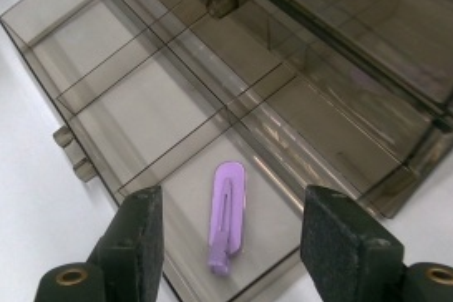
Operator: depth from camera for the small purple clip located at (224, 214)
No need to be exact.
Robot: 16cm
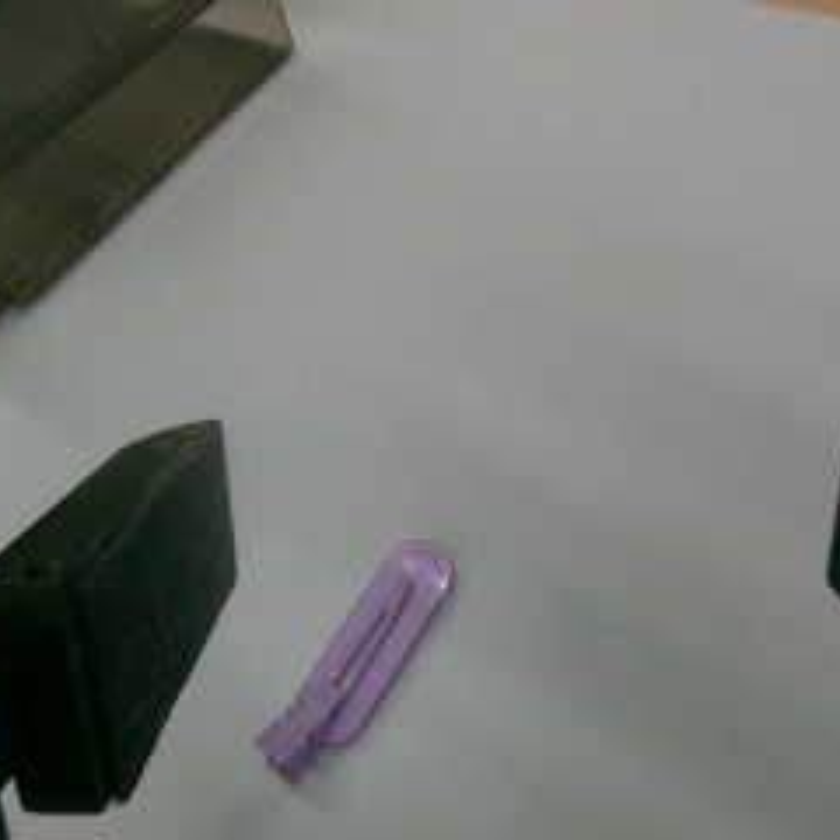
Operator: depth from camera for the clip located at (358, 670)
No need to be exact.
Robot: 15cm
